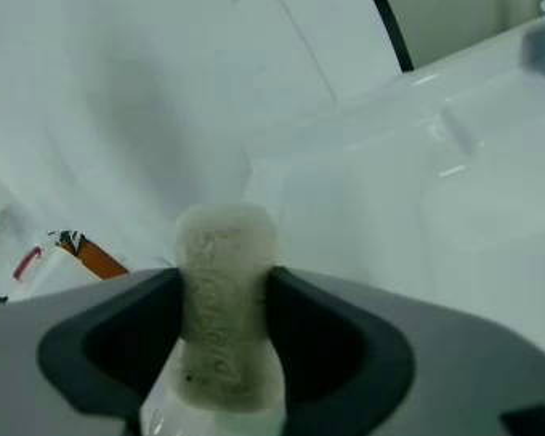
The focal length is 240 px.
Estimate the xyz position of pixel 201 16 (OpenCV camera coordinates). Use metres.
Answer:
(-0.084, -0.259, 0.234)

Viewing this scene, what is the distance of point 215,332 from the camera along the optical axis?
11.1 centimetres

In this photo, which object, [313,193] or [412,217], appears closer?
[412,217]

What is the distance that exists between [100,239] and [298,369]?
1.47m

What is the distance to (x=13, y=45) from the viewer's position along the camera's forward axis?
0.28m

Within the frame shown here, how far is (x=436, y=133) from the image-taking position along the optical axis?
0.24 m

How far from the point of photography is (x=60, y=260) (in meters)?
0.48

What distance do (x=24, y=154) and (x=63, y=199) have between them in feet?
0.97

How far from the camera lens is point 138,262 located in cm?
121.0

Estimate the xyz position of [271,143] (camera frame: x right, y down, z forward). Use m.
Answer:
(0.001, -0.113, 0.364)

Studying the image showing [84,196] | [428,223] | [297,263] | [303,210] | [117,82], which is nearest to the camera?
[428,223]

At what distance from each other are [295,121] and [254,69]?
0.321 ft

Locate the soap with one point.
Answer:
[223,270]

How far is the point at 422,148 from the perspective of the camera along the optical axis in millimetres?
241

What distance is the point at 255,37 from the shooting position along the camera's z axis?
0.25m

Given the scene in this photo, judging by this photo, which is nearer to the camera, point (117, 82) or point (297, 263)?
point (297, 263)

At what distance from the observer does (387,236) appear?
8.56 inches

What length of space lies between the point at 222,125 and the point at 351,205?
9.86 inches
